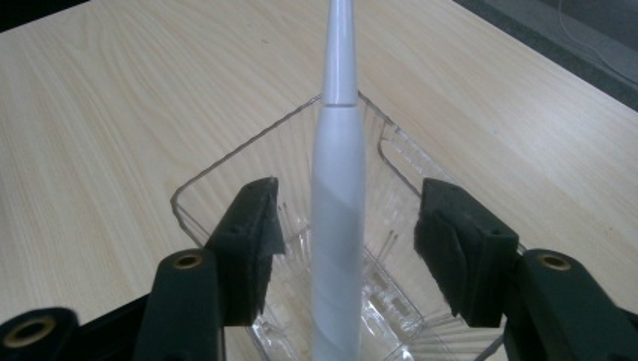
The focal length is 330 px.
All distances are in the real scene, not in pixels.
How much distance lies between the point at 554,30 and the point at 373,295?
1.703 metres

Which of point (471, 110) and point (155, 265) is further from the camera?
point (471, 110)

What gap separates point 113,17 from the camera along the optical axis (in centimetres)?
35.4

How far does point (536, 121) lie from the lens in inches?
11.06

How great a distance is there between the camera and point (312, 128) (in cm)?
15.0

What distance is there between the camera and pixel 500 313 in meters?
0.073

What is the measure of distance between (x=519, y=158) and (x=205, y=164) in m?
0.253

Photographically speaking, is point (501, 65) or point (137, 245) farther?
point (501, 65)

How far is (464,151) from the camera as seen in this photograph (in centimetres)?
26.6

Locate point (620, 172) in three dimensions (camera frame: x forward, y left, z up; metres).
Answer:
(0.256, -0.240, 0.007)

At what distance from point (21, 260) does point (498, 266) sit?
291mm

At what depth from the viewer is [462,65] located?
1.031ft

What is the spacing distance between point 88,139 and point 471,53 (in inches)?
14.27

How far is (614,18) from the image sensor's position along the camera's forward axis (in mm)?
1427

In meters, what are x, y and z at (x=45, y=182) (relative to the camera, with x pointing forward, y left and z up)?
(0.253, 0.213, -0.001)

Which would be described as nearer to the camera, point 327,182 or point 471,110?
point 327,182

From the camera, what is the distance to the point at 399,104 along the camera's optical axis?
0.291m
